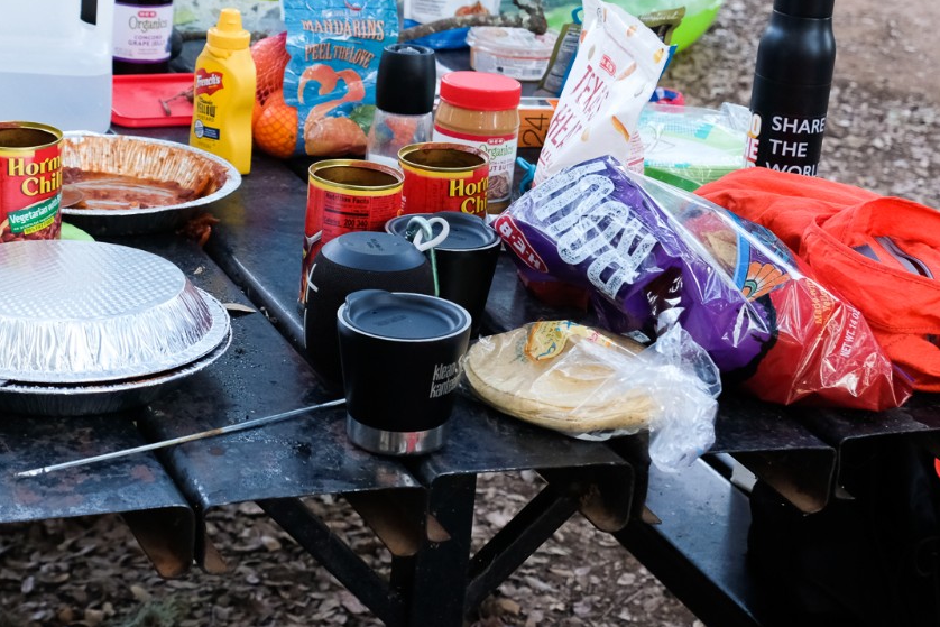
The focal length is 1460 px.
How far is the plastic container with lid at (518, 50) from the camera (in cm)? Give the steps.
Edges: (467, 37), (555, 44)
Real span ≈ 13.1 cm
Span in pixels = √((555 - 467)² + (44 - 37)²) = 88 px
Distance from the camera = focal length · real span / span in pixels = 1460 · 13.1 / 88 = 217.3 cm
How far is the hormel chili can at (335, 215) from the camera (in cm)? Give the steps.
Edges: (315, 162), (303, 309)
Real span ≈ 14.2 cm
Span in pixels = √((315 - 303)² + (309 - 162)²) = 147 px
Distance from the camera = focal length · real span / span in pixels = 1460 · 14.2 / 147 = 141.0 cm
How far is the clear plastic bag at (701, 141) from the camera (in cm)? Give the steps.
Edges: (638, 127), (749, 127)
Real span ≈ 13.8 cm
Span in pixels = 749 - 638 = 111 px
Distance from the camera = focal length · real span / span in pixels = 1460 · 13.8 / 111 = 181.5 cm
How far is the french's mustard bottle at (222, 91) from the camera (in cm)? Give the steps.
Edges: (230, 8), (220, 157)
Real span ≈ 18.4 cm
Span in pixels = √((230 - 220)² + (157 - 8)²) = 149 px
Distance from the camera = focal length · real span / span in pixels = 1460 · 18.4 / 149 = 180.3 cm
